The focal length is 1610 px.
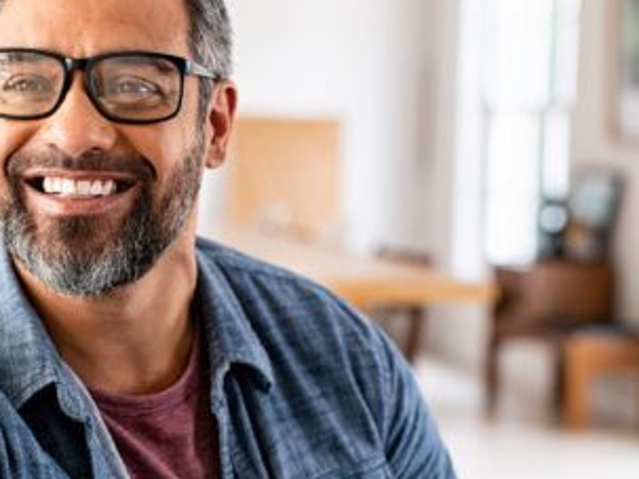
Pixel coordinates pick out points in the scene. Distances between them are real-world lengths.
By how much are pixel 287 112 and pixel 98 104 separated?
8.12m

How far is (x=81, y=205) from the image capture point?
138cm

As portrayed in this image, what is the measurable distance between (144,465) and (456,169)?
7.64 meters

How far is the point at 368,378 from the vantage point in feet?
5.15

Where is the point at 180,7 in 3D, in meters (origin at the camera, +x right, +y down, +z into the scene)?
(-0.12, -0.20, 1.40)

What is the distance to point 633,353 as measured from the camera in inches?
270

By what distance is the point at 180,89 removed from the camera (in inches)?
54.6

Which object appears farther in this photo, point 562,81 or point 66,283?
point 562,81

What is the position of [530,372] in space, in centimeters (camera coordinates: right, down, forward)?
(105, 66, 814)

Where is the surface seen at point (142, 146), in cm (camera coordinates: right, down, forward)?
(-15, -8, 139)

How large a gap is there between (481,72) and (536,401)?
6.99ft

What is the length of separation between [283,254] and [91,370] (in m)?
4.10

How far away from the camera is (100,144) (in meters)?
1.36

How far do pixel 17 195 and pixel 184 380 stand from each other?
247 millimetres

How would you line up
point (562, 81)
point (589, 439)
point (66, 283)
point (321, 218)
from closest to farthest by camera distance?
1. point (66, 283)
2. point (589, 439)
3. point (562, 81)
4. point (321, 218)

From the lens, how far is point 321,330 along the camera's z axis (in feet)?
5.23

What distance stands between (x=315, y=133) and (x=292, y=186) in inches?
13.4

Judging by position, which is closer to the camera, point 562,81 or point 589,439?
point 589,439

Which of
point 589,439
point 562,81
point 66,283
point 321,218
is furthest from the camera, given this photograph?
point 321,218

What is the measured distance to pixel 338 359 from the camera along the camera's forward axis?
1.57 meters

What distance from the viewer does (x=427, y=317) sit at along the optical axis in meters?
9.44

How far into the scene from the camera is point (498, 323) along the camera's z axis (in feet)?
24.4
